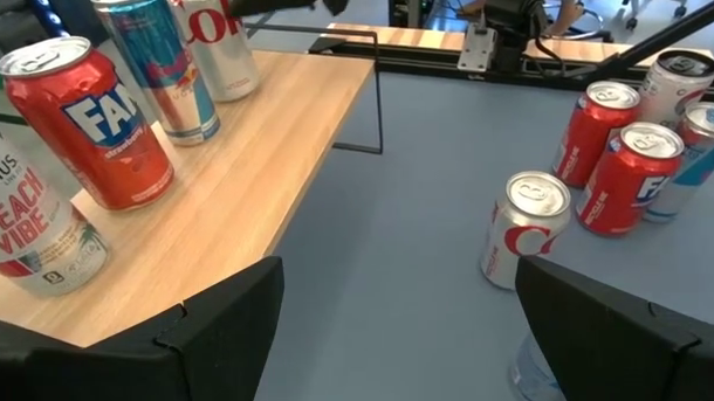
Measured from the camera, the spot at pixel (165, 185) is 33.4 cm away.
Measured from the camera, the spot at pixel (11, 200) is 22.4 cm away.
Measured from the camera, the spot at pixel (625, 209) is 40.2 cm away.
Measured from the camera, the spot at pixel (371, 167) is 55.8 cm away.
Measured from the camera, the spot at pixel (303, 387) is 35.6 cm away.
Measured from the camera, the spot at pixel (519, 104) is 63.3 cm away.
